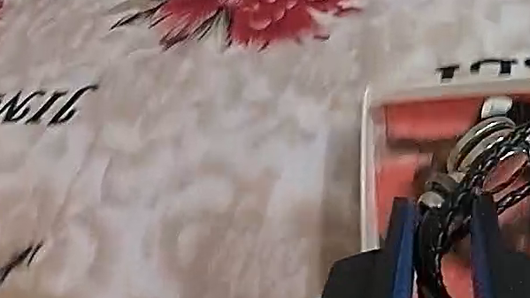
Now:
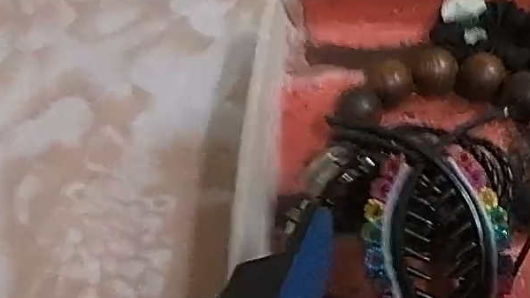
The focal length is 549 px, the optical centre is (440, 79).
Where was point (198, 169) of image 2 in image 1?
[321, 222]
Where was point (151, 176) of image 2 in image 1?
[288, 227]
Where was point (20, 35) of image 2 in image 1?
[152, 126]
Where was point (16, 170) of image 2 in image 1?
[174, 226]
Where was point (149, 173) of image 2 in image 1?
[286, 226]
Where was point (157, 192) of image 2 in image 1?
[294, 237]
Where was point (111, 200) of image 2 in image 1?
[260, 244]
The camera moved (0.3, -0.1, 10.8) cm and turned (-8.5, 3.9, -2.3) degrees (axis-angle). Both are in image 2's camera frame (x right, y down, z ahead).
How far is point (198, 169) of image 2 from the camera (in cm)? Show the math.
Same point in image 1: (321, 222)
Lens distortion: too large to triangulate
Estimated depth: about 19.5 cm
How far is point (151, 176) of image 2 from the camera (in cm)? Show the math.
Same point in image 1: (288, 227)
Lens distortion: too large to triangulate
Estimated depth: about 18.8 cm
